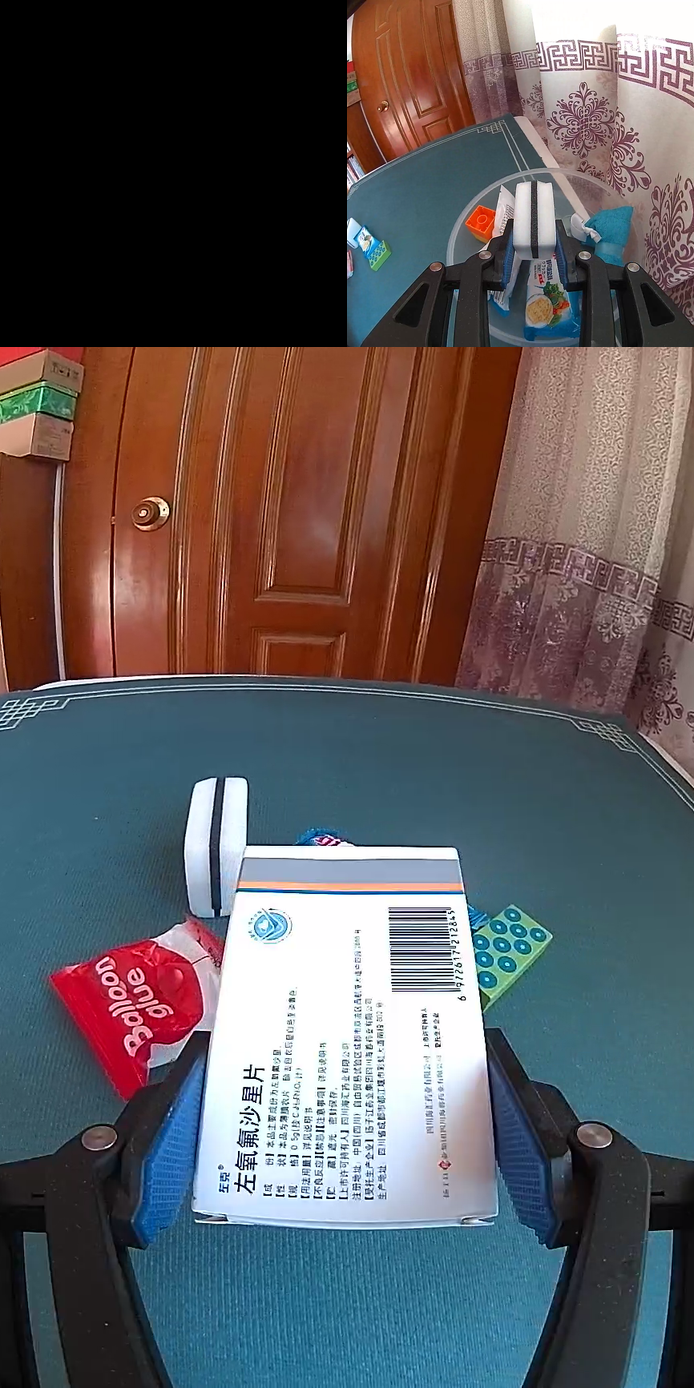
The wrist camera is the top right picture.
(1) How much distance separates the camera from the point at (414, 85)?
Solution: 0.714 m
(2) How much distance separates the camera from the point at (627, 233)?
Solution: 0.137 m
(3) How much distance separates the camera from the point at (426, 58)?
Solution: 0.643 m
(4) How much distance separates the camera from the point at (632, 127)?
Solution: 0.129 m
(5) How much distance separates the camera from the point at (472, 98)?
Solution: 0.502 m
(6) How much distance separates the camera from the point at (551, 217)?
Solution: 0.103 m
